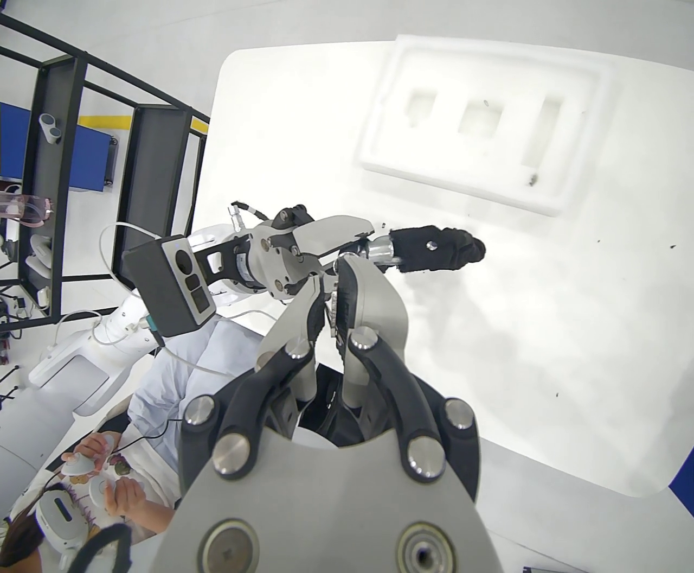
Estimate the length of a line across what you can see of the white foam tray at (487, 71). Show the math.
Actual span ≈ 31.3 cm
Edge pixels: (380, 85), (592, 139)
Span in the image = √((592 - 380)² + (139 - 85)²) = 219 px
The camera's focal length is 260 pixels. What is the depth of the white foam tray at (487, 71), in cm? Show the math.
Depth = focal length × actual span / span in the image = 260 × 31.3 / 219 = 37.2 cm
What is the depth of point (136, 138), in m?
1.079
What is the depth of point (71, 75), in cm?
65.6
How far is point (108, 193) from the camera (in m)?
1.891
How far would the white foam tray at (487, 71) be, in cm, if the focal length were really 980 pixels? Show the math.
Depth = focal length × actual span / span in the image = 980 × 31.3 / 219 = 140.1 cm
